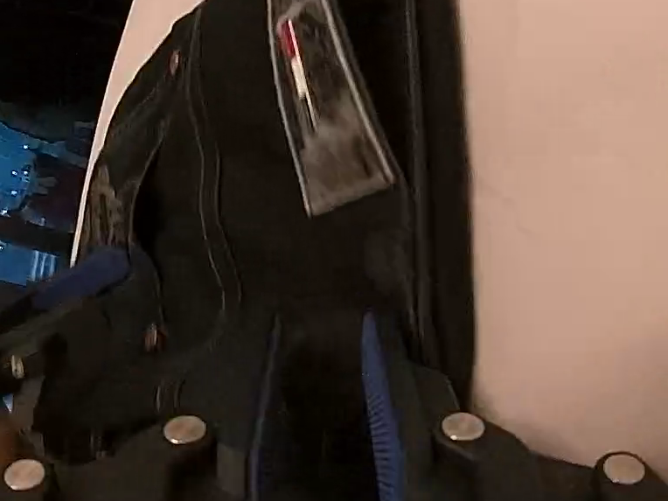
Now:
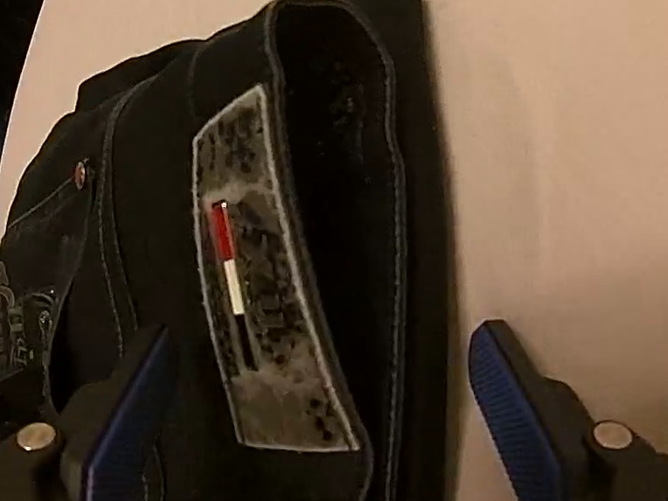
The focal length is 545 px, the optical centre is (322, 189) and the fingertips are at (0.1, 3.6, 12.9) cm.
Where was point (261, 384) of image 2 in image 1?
[320, 145]
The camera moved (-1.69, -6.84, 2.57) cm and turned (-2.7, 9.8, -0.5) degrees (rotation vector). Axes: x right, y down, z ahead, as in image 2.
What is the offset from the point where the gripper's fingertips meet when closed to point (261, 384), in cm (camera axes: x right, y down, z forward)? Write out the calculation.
Match in image 1: (320, 145)
Lens distortion: small
With the camera's turn undone = (320, 145) rotated by (2.7, -9.8, 0.5) degrees = (226, 118)
Disparity in y = 118 - 384 = -266 px
Pixels from centre = 118 - 189 = -71 px
Depth = (focal length * move down - pixels from centre * move ahead) / disparity = (545 * (-6.84) - (-71) * 2.57) / (-266) = (-3727.8 - (-182.47)) / (-266) = -3545.33 / (-266) = 13.3 cm
Right of the camera: about -1.6 cm
Down from the camera: about 5.0 cm
From the fingertips = (right, down, depth) - fingertips = (-1.6, 5.0, 13.3) - (0.1, 3.6, 12.9) = (-1.7, 1.4, 0.4) cm
If I closed now, would that point be between the fingertips? maybe
